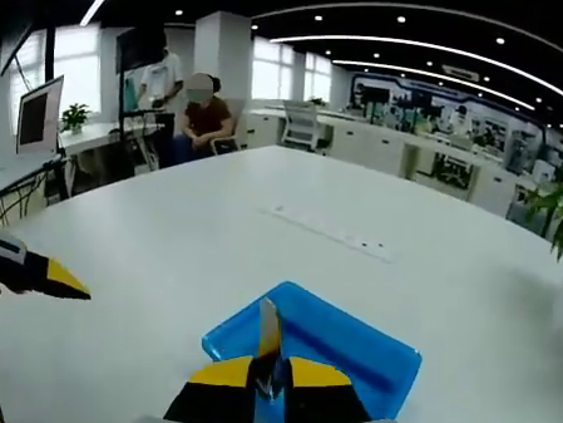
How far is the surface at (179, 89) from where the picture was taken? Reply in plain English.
Looks like 2.25m.

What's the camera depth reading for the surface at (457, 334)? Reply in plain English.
0.27m.

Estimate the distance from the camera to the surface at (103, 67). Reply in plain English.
Looks like 2.94m.

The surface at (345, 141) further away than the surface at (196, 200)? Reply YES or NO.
YES

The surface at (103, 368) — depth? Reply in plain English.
0.20m or so.

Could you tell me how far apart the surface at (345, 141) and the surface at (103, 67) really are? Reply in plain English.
Around 3.70m.

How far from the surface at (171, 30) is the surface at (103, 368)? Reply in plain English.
Just about 4.86m.

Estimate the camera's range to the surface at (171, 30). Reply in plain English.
I'd say 3.43m.

